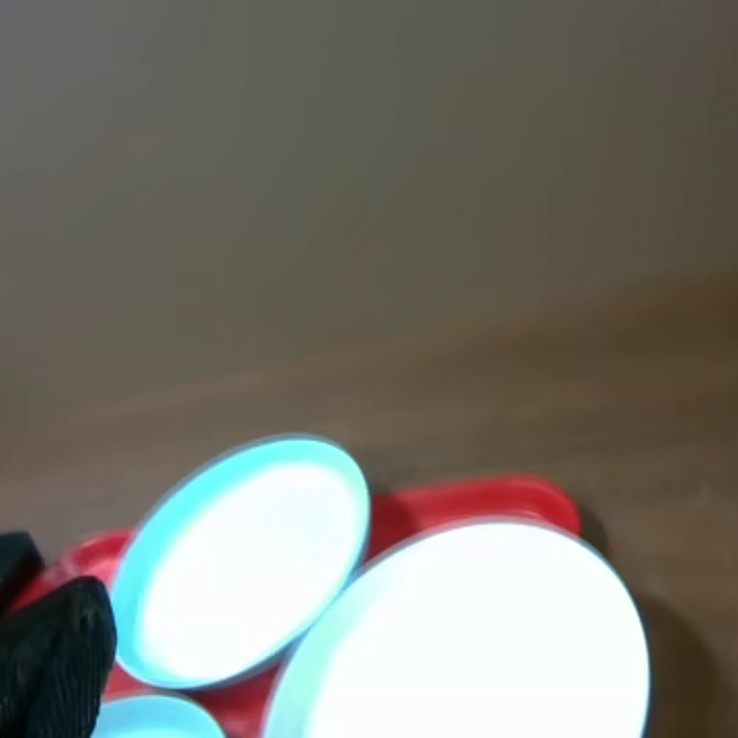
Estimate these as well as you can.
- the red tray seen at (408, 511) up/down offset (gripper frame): 194 mm down.
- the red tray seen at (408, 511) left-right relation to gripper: Left.
